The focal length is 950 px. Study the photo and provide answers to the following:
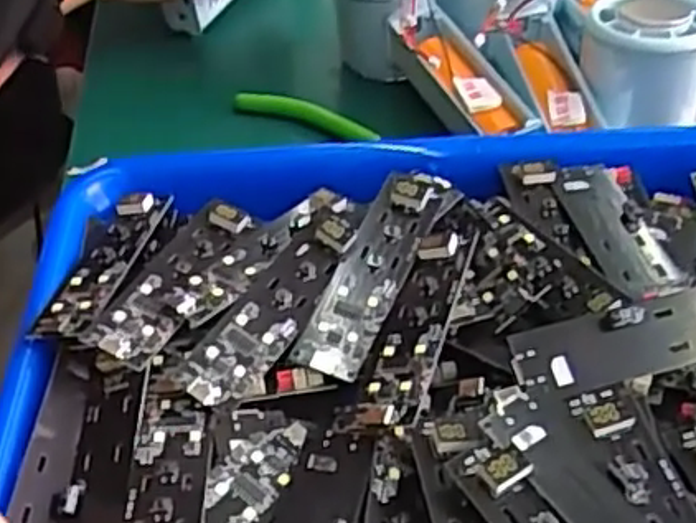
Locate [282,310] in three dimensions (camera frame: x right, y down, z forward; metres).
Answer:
(-0.023, 0.017, 0.325)

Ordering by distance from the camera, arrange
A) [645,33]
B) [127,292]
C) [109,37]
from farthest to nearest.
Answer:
[109,37] > [645,33] > [127,292]

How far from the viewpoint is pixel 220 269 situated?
0.34m

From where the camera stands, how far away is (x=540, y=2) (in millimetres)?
466

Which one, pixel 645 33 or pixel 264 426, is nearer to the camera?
pixel 264 426

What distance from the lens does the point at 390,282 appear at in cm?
33.5

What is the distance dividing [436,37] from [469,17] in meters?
0.02

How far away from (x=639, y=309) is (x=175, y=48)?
34.6 cm

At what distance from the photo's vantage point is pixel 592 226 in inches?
13.93

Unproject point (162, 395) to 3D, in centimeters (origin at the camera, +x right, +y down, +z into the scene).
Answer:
(-6.0, 4.3, 30.4)

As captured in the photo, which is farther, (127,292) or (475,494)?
(127,292)

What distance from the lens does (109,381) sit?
12.34 inches

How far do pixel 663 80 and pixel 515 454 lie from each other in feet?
0.78

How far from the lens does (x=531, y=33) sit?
47.4 centimetres

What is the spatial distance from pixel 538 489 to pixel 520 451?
11 millimetres

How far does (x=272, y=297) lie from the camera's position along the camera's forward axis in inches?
12.88

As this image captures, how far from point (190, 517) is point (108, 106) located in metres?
0.37

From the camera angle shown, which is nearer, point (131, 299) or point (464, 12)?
point (131, 299)

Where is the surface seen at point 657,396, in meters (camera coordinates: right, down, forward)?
(0.096, 0.042, 0.296)

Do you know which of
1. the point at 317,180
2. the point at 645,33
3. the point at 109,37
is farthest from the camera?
the point at 109,37

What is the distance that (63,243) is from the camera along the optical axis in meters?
0.35

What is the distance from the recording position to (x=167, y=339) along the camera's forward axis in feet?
1.04

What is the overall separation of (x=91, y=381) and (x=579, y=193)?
7.68 inches
